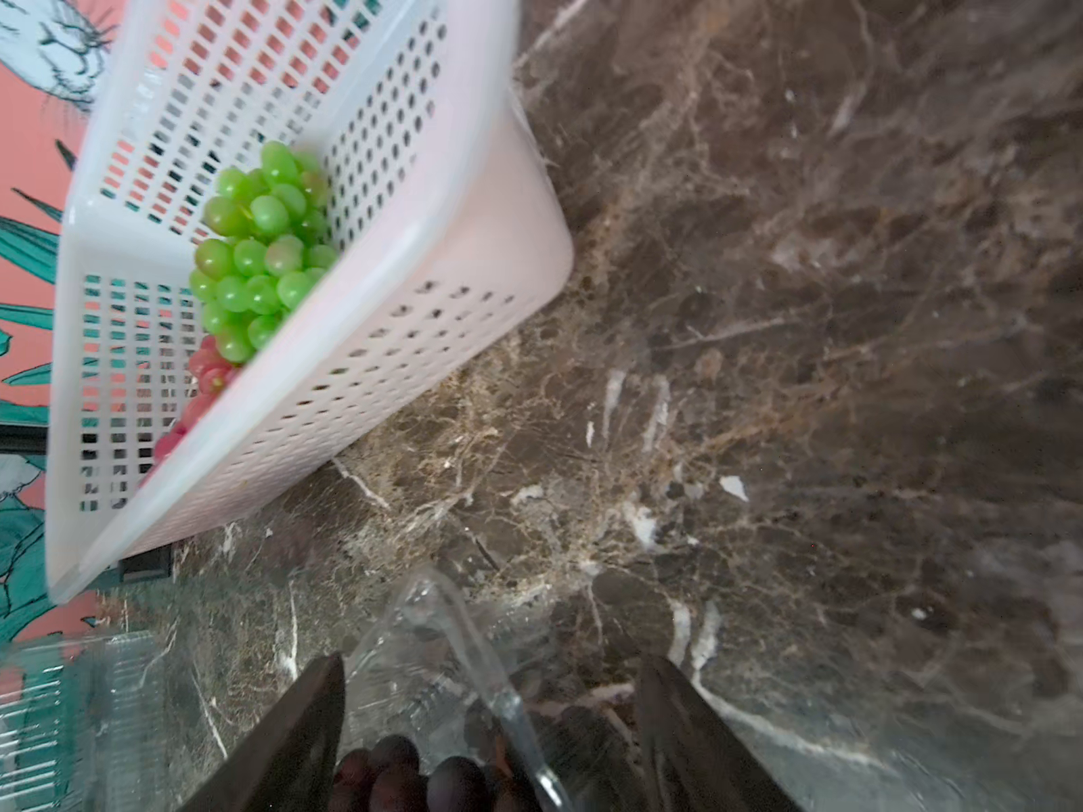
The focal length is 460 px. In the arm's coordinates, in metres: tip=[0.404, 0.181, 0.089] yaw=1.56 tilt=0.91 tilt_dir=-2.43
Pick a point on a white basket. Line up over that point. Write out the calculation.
White basket: pixel (376, 82)
Going straight down, the gripper lands at: (638, 611)
Error right in the image ≈ -0.134 m
Error up in the image ≈ 0.259 m
Image right, in the arm's axes = (cos(yaw), sin(yaw)) = (cos(1.56), sin(1.56)) = (0.011, 1.000)
Image up, in the arm's axes = (-sin(yaw), cos(yaw)) = (-1.000, 0.011)
Move = error right × image right + error up × image up = -0.134 × (0.011, 1.000) + 0.259 × (-1.000, 0.011) = (-0.260, -0.131) m
Target = tip + move = (0.404, 0.181) + (-0.260, -0.131) = (0.144, 0.050) m
Length of the move = √((-0.260)² + (-0.131)²) = 0.291 m
Lined up before the move (within 0.02 m)? 0.291 ≥ 0.02, so no
